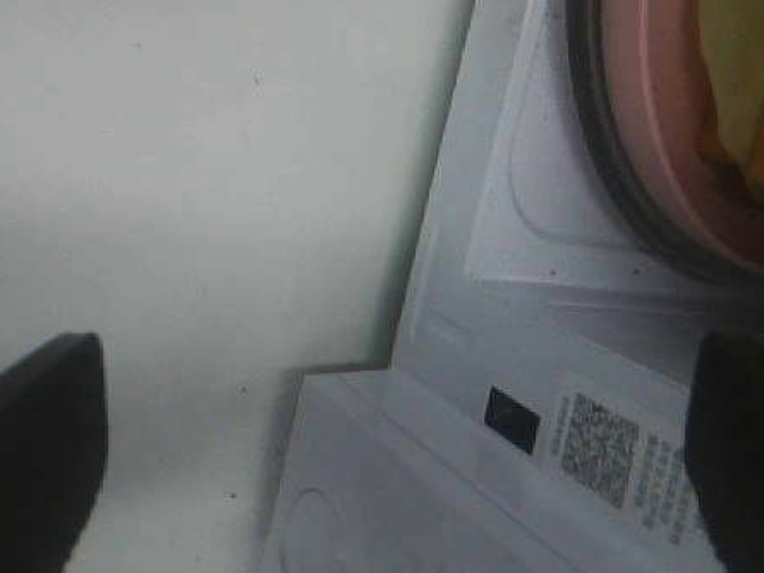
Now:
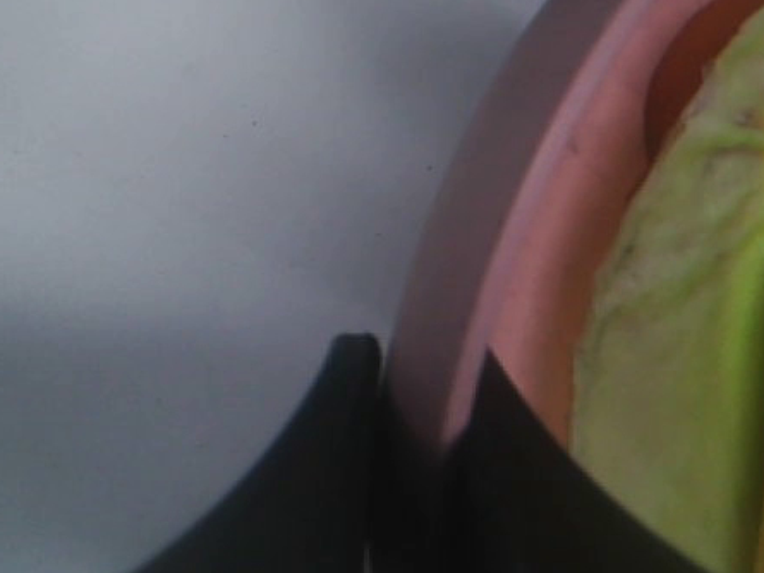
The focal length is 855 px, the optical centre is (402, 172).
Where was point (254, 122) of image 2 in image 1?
out of view
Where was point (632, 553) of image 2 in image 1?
on the gripper
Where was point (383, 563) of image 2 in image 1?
moved
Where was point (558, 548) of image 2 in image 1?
on the gripper
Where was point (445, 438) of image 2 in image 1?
on the gripper
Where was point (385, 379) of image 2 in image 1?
on the gripper
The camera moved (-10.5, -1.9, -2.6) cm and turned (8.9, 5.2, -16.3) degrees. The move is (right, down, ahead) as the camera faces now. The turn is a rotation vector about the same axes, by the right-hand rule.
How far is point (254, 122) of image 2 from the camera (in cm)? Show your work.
Same point in image 1: out of view, so can't triangulate
Depth ~ 24.6 cm
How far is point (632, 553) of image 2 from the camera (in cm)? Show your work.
Same point in image 1: it moves with the camera, so can't triangulate
Depth ~ 6.8 cm
